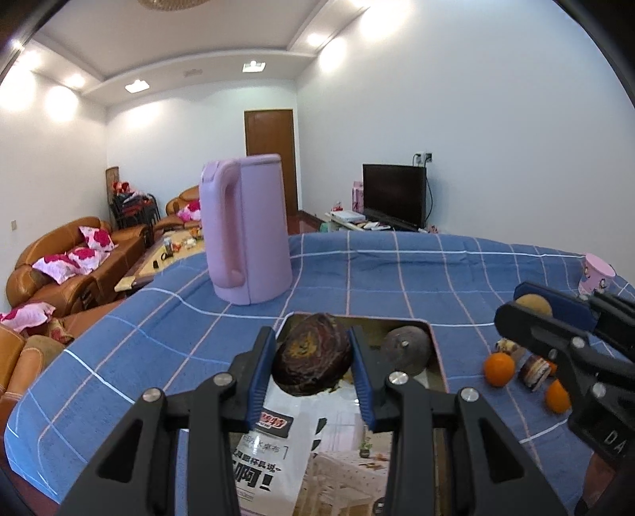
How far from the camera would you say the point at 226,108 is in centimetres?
331.2

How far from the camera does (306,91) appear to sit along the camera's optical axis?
3.176 metres

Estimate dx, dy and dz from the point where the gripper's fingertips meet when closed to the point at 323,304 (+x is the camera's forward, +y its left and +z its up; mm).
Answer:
(217, -19, -12)

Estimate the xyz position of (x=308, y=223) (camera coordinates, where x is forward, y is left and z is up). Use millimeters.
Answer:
(4098, 40, 824)

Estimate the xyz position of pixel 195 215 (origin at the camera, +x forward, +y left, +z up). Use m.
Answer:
(2.940, 1.536, 0.753)

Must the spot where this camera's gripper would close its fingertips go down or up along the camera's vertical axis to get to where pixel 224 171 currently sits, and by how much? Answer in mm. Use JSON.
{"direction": "up", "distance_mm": 148}

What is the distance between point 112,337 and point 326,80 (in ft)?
11.658

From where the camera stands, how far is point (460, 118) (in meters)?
1.098

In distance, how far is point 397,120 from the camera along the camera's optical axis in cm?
165.8

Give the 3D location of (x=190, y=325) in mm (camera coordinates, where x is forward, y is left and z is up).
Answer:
(300, 165, -74)

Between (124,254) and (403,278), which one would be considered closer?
(403,278)

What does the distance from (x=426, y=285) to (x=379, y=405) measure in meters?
0.350

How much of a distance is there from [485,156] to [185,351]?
1.615 m

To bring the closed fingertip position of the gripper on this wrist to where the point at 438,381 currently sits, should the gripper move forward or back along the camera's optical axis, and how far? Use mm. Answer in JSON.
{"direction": "forward", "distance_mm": 36}

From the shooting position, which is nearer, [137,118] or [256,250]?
[256,250]

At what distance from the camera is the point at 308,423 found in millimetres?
174

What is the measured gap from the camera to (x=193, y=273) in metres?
0.403

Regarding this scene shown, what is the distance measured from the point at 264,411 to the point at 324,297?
209 millimetres

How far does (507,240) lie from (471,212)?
32.0 centimetres

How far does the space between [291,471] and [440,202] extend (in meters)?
1.773

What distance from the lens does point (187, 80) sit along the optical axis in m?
2.710

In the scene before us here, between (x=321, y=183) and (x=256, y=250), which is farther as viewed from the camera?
(x=321, y=183)

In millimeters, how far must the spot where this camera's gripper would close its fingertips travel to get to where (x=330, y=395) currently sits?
108

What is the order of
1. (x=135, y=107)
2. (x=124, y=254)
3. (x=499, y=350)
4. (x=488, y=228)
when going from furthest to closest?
(x=135, y=107) > (x=124, y=254) > (x=488, y=228) > (x=499, y=350)

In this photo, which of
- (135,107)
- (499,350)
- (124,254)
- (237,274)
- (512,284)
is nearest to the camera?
(499,350)

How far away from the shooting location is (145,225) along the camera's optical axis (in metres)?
2.799

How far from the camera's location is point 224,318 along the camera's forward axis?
32.3cm
